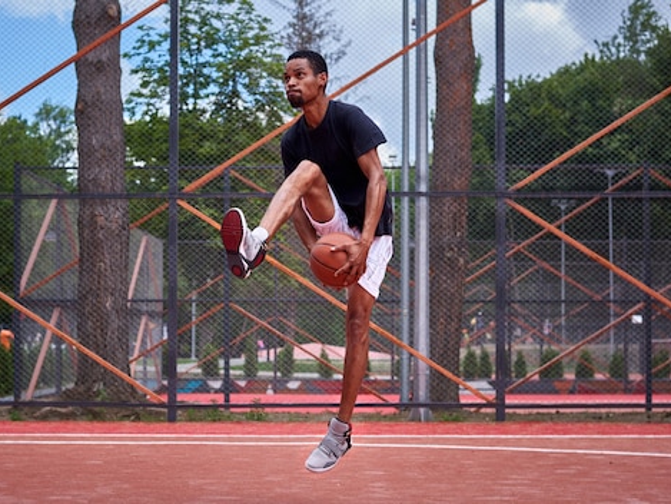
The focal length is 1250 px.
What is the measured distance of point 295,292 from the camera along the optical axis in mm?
18069

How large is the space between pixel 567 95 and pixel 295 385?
52.4 ft

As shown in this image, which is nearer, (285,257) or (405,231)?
(405,231)

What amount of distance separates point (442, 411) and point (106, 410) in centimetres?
330

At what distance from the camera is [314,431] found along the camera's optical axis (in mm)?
10655

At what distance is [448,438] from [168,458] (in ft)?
8.58

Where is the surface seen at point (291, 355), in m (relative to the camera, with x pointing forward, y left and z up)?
(18.66, 0.66, -1.55)

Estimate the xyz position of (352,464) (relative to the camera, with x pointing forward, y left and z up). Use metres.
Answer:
(7.68, -0.11, -1.30)

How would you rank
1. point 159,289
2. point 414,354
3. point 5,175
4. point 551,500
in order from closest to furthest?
point 551,500 → point 414,354 → point 159,289 → point 5,175

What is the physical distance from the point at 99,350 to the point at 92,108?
8.25ft

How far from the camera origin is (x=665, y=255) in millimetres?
23738

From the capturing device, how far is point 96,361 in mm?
11982

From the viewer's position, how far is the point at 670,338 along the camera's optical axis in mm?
22544

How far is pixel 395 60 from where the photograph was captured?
489 inches

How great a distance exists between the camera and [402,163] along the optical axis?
1241 centimetres

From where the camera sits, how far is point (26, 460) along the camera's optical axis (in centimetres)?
797

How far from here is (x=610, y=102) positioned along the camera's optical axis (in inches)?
1392

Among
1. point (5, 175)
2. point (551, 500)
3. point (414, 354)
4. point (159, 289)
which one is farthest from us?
point (5, 175)

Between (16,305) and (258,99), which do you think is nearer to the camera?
(16,305)

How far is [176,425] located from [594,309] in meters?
15.1

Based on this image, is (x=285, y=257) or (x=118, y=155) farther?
(x=285, y=257)

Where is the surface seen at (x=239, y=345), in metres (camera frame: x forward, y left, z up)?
(18.06, 1.39, -1.35)

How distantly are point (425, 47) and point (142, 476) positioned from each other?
5.87m
